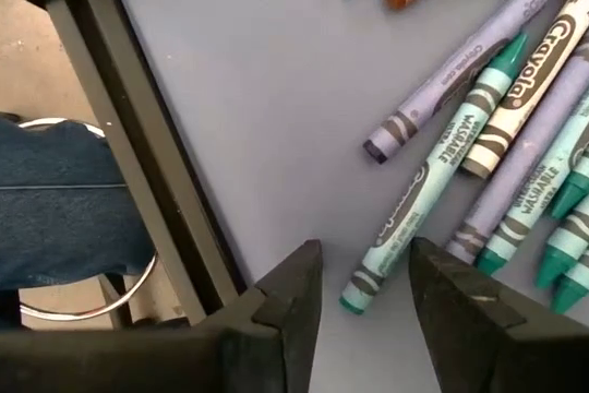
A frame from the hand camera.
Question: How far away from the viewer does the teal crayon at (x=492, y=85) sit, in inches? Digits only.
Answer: 3.8

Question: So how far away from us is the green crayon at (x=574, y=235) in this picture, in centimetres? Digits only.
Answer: 10.2

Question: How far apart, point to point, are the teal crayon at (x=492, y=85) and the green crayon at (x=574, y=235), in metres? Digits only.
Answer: 0.049

